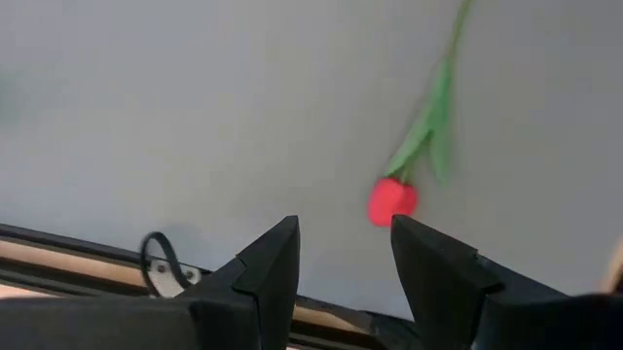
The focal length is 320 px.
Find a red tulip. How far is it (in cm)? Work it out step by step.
Location: (394, 200)
Opposite edges: (370, 195), (412, 213)
Size in pixels = sqrt((412 - 370)^2 + (213 - 195)^2) = 46 px
True size ≈ 4.2 cm
Distance = focal length * true size / size in pixels = 320 * 4.2 / 46 = 29.2 cm
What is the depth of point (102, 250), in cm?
32.6
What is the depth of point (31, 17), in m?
0.28
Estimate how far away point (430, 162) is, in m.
0.28
